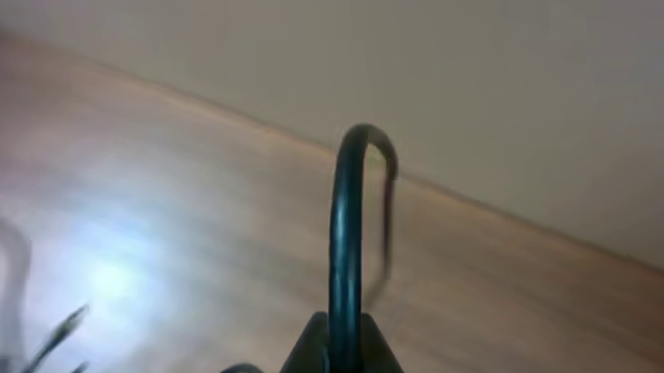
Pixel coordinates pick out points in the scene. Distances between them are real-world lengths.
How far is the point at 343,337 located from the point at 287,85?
0.53m

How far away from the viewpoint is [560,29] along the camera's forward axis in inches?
14.18

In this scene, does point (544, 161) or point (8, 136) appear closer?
point (544, 161)

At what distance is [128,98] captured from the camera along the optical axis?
676mm

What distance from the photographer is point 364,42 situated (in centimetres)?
46.1

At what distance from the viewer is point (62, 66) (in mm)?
708

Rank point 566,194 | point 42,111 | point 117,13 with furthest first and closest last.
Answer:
point 42,111
point 117,13
point 566,194

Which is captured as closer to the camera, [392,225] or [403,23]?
[403,23]

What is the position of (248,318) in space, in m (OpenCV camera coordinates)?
(-0.103, 0.163, 0.500)

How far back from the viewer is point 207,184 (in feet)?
1.96

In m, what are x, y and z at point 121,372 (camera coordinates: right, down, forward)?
(-0.239, 0.211, 0.463)

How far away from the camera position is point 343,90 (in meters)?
0.54

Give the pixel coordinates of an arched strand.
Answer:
(346,210)

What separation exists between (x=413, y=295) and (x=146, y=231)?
1.210ft

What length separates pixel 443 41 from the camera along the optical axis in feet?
1.37

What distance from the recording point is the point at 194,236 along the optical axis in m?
0.55

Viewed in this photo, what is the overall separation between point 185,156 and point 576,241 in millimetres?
595

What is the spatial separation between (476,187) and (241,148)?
36.0 cm
